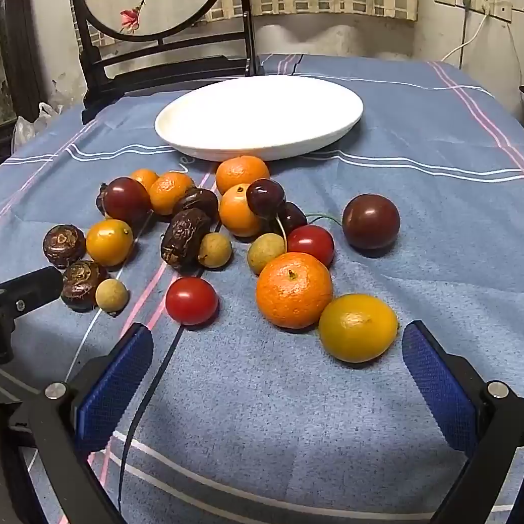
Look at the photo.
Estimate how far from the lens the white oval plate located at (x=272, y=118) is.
The white oval plate located at (x=272, y=118) has a depth from the camera of 38.7 centimeters.
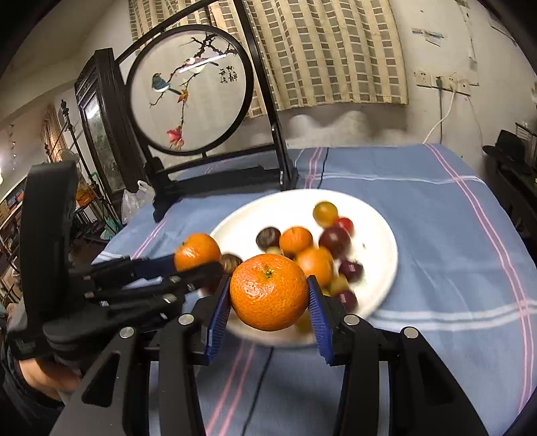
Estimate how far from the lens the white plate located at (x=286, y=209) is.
The white plate located at (x=286, y=209) has a depth from the camera of 34.3 centimeters.
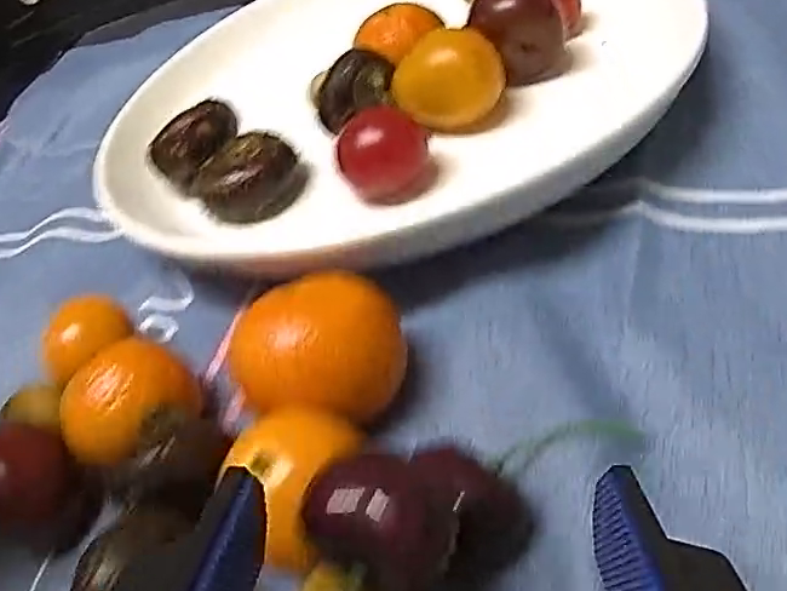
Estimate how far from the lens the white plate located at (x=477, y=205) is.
The white plate located at (x=477, y=205) has a depth from the camera of 19.5 centimeters.
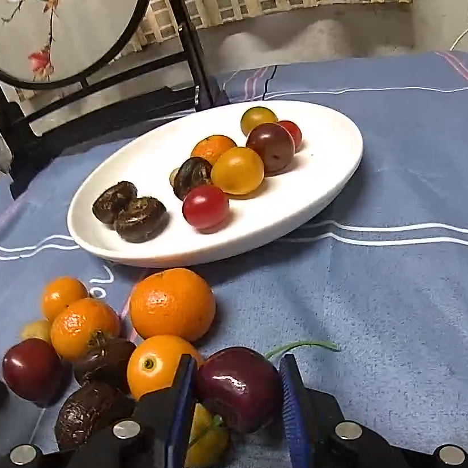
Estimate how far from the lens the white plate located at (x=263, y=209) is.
The white plate located at (x=263, y=209) has a depth from the camera of 25.1 centimeters.
